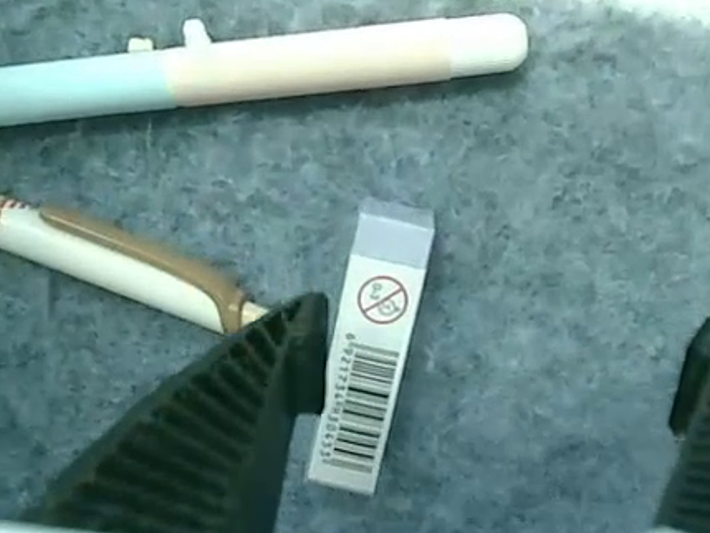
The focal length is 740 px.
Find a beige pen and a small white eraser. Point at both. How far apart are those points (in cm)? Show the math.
Beige pen: pixel (30, 235), depth ≈ 15.6 cm
Small white eraser: pixel (369, 369), depth ≈ 15.1 cm
Offset across the image ≈ 7.6 cm
Depth offset = 15.6 - 15.1 = 0.5 cm
Total distance = sqrt(offset across the image^2 + depth offset^2) = sqrt(7.6^2 + 0.5^2) = 7.6 cm
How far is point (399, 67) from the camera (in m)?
0.147
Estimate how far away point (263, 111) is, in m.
0.158
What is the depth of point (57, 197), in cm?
16.5
